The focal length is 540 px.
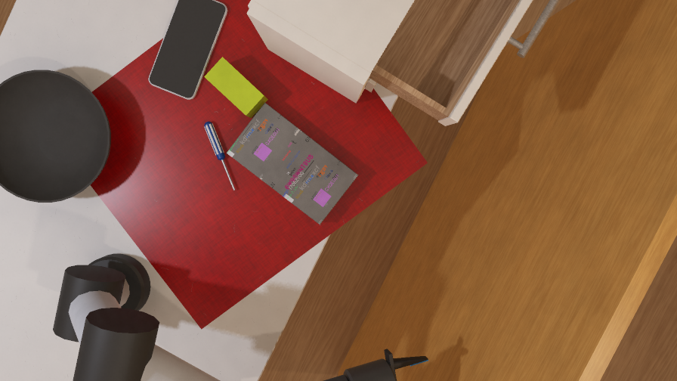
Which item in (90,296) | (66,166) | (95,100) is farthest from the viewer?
(66,166)

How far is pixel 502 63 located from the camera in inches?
62.77

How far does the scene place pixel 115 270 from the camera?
0.791 metres

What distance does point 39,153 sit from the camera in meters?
0.843

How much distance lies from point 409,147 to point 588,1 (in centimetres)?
57.0

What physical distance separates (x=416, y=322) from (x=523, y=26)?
106.7 cm

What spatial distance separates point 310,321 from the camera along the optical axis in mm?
1785

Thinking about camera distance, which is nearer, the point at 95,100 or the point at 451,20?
the point at 451,20

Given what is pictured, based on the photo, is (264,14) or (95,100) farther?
(95,100)

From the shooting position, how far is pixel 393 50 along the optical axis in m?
0.729

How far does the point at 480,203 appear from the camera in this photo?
116.0 centimetres

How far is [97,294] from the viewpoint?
712 mm

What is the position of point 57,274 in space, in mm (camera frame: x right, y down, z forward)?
(-451, 135, 860)

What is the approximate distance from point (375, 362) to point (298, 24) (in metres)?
0.474

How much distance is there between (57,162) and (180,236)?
22.4 cm

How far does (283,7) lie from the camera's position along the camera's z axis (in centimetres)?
63.2

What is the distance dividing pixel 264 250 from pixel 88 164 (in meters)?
0.305

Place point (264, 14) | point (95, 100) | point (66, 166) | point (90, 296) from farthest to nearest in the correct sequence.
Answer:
point (66, 166) > point (95, 100) > point (90, 296) > point (264, 14)

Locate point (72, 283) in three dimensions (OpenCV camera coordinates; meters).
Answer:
(-0.356, 0.125, 0.720)

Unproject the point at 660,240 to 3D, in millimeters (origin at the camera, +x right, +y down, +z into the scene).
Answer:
(330, 51, 549)

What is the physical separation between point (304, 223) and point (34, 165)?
431mm

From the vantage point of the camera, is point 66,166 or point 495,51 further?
point 66,166

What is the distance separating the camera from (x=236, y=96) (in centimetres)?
79.5
